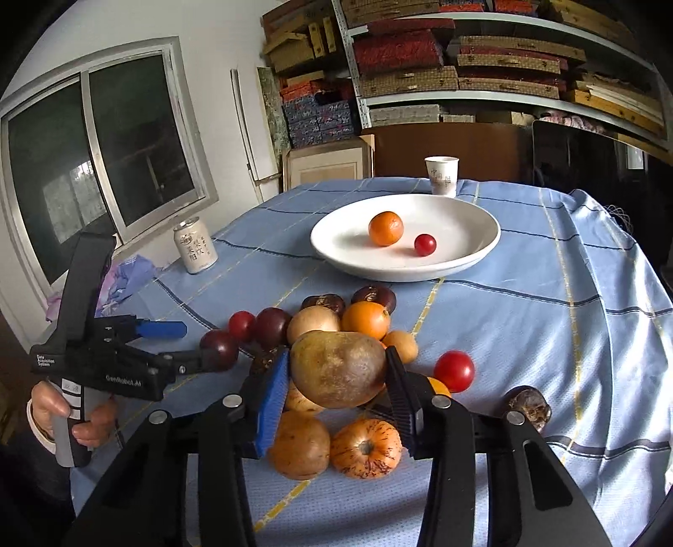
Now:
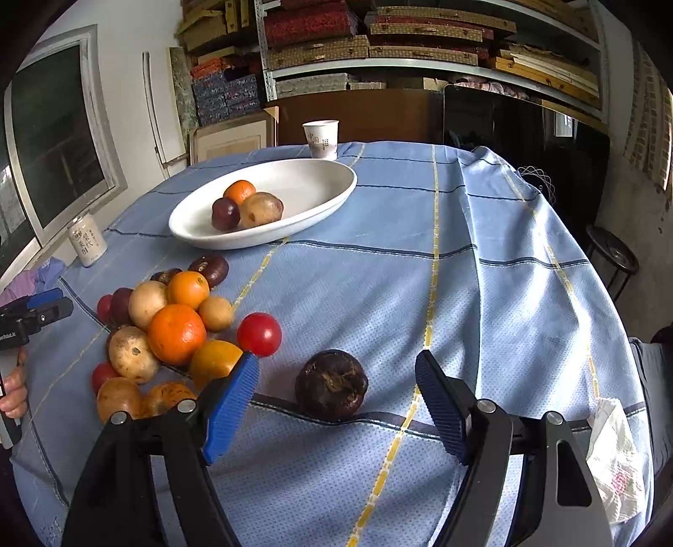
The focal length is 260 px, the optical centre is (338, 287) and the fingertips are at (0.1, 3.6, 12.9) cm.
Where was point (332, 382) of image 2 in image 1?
[529, 413]
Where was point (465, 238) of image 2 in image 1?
[592, 288]
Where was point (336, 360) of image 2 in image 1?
[531, 395]
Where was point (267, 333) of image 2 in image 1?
[466, 370]
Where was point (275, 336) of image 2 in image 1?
[471, 373]
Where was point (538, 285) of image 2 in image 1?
[642, 332]
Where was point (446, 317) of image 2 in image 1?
[589, 359]
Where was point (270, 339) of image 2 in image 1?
[469, 375]
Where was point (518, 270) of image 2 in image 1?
[629, 318]
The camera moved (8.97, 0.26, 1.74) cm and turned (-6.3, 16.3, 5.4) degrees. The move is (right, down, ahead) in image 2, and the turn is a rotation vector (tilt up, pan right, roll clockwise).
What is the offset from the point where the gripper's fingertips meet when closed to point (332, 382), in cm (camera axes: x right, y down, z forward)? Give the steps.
In image 1: (529, 413)
Lens distortion: too large to triangulate
Estimated depth ≈ 13.1 cm
Right of the camera ≈ -0.3 cm
Down from the camera ≈ 5.0 cm
Offset = (right, down, depth) − fingertips = (-0.3, 5.0, 13.1) − (0.1, 3.6, 12.9) = (-0.4, 1.4, 0.2) cm
Would the fingertips close on that exact spot? maybe
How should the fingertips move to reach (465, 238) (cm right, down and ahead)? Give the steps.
In image 1: (592, 288)
Lens distortion: too large to triangulate
Estimated depth ≈ 23.2 cm
Right of the camera ≈ 12.6 cm
Down from the camera ≈ -4.8 cm
Offset = (right, down, depth) − fingertips = (12.6, -4.8, 23.2) − (0.1, 3.6, 12.9) = (12.5, -8.4, 10.3) cm
Would the fingertips close on that exact spot? no
